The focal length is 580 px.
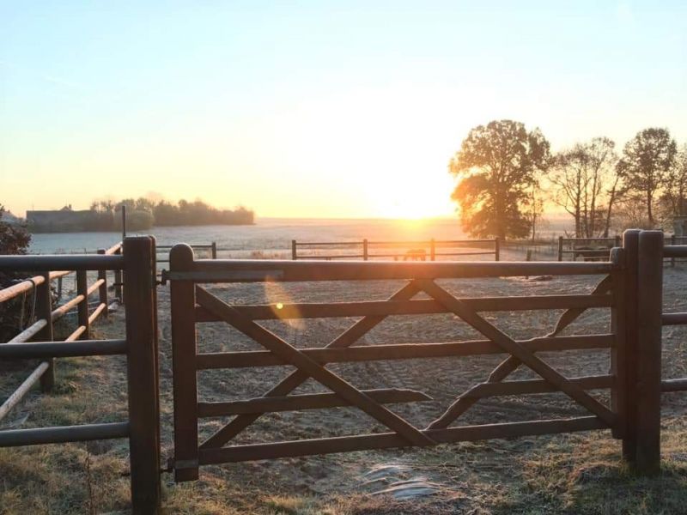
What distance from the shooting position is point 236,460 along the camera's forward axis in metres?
3.24

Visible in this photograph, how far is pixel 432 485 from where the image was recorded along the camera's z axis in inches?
139

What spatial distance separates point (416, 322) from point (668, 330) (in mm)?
3923

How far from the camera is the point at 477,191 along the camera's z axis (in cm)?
4472

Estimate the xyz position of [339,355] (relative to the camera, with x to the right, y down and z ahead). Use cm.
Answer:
(-2, 56, 329)

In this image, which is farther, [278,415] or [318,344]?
[318,344]

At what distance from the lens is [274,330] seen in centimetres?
930

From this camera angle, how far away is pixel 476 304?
3479 mm

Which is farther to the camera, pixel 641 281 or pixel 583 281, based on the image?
pixel 583 281

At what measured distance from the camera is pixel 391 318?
34.6ft

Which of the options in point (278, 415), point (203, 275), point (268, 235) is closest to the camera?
point (203, 275)

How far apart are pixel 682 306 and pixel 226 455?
11.4 m

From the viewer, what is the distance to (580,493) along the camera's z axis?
341 centimetres

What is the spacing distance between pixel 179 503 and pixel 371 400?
123cm

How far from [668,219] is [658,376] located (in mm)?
37709

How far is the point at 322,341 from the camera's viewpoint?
864 centimetres

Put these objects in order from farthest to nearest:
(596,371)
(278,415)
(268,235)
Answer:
(268,235) → (596,371) → (278,415)

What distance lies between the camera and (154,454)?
3.12 meters

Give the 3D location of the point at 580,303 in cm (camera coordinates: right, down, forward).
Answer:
(148, 29, 359)

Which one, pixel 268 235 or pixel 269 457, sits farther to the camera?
pixel 268 235

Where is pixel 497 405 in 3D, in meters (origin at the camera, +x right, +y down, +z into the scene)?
(1.46, 1.40, 5.45)

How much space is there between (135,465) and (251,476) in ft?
3.33

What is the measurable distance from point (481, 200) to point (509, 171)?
10.0 ft
